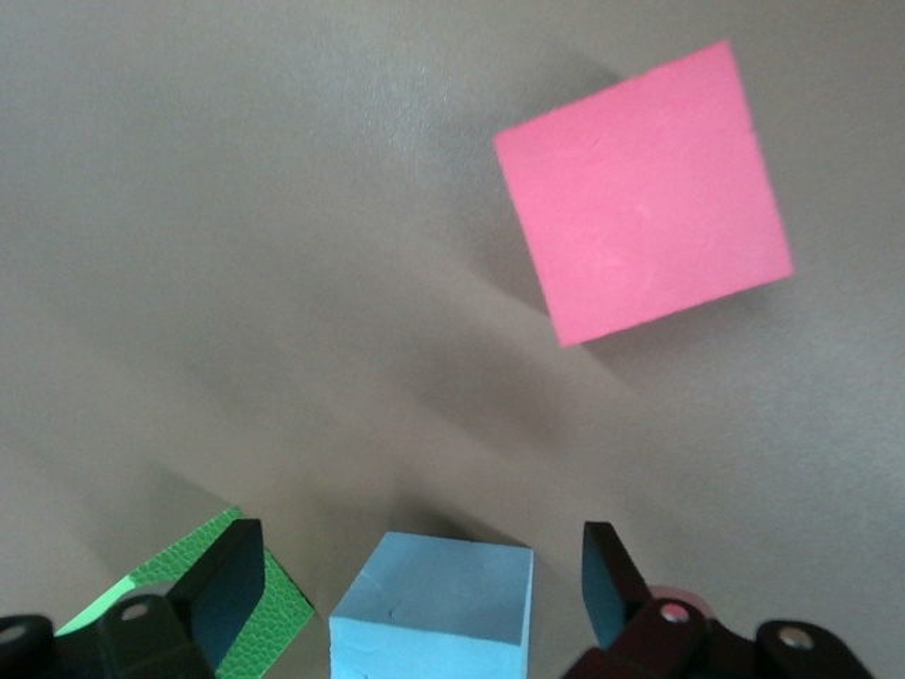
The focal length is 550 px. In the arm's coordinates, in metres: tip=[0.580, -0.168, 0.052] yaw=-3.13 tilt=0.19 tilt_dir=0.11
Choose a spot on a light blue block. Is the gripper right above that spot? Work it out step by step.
Light blue block: pixel (431, 623)
Spot straight below the gripper: (459, 484)
Offset right in the image: about 0.001 m
Offset up in the image: about -0.026 m
Image right, in the arm's axes = (cos(yaw), sin(yaw)) = (cos(-3.13), sin(-3.13)) = (-1.000, -0.012)
Image up, in the arm's axes = (-sin(yaw), cos(yaw)) = (0.012, -1.000)
Move = offset right * image right + offset up * image up = 0.001 * (-1.000, -0.012) + (-0.026) * (0.012, -1.000) = (-0.001, 0.026) m
Goal = tip + move = (0.580, -0.168) + (-0.001, 0.026) = (0.579, -0.142) m
Length of the move = sqrt((-0.001)^2 + 0.026^2) = 0.026 m
Lined up (within 0.02 m)? 0.026 >= 0.02, so no
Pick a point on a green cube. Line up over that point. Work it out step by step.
Green cube: pixel (273, 617)
Spot straight below the gripper: (459, 484)
Offset right in the image: about -0.075 m
Offset up in the image: about -0.053 m
Image right, in the arm's axes = (cos(yaw), sin(yaw)) = (cos(-3.13), sin(-3.13)) = (-1.000, -0.012)
Image up, in the arm's axes = (-sin(yaw), cos(yaw)) = (0.012, -1.000)
Move = offset right * image right + offset up * image up = -0.075 * (-1.000, -0.012) + (-0.053) * (0.012, -1.000) = (0.074, 0.054) m
Goal = tip + move = (0.580, -0.168) + (0.074, 0.054) = (0.654, -0.114) m
Length of the move = sqrt(0.074^2 + 0.054^2) = 0.092 m
Lined up already (within 0.02 m)? 0.092 >= 0.02, so no
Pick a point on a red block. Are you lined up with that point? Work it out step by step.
Red block: pixel (644, 191)
Spot straight below the gripper: (459, 484)
Offset right in the image: about 0.060 m
Offset up in the image: about 0.102 m
Image right, in the arm's axes = (cos(yaw), sin(yaw)) = (cos(-3.13), sin(-3.13)) = (-1.000, -0.012)
Image up, in the arm's axes = (-sin(yaw), cos(yaw)) = (0.012, -1.000)
Move = offset right * image right + offset up * image up = 0.060 * (-1.000, -0.012) + 0.102 * (0.012, -1.000) = (-0.059, -0.103) m
Goal = tip + move = (0.580, -0.168) + (-0.059, -0.103) = (0.521, -0.271) m
Length of the move = sqrt((-0.059)^2 + (-0.103)^2) = 0.119 m
Lined up (within 0.02 m)? 0.119 >= 0.02, so no
